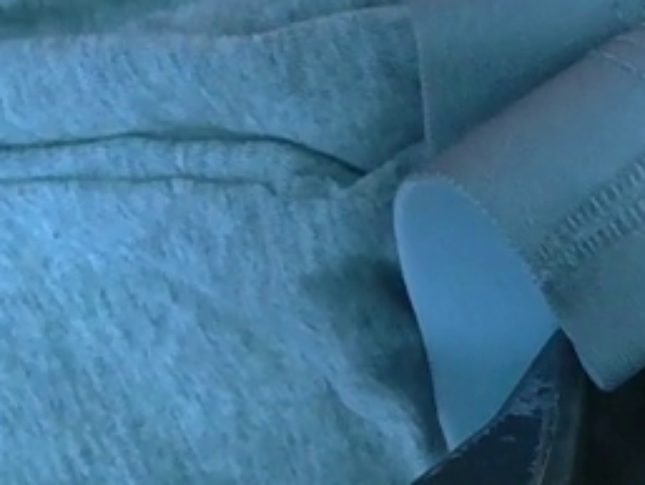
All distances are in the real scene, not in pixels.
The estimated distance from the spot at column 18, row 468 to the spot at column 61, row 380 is 2 centimeters.
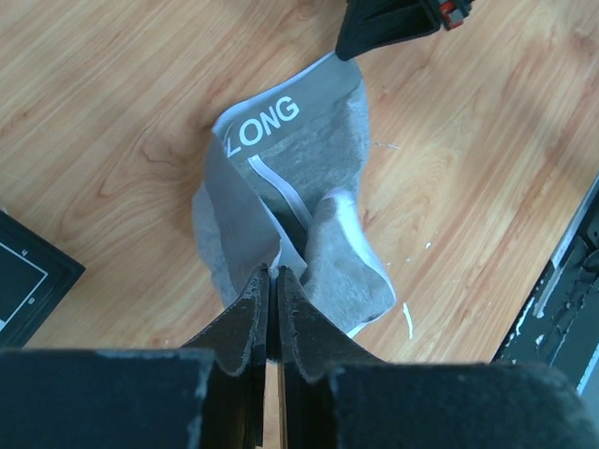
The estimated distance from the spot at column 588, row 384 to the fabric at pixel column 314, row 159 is 42 centimeters.
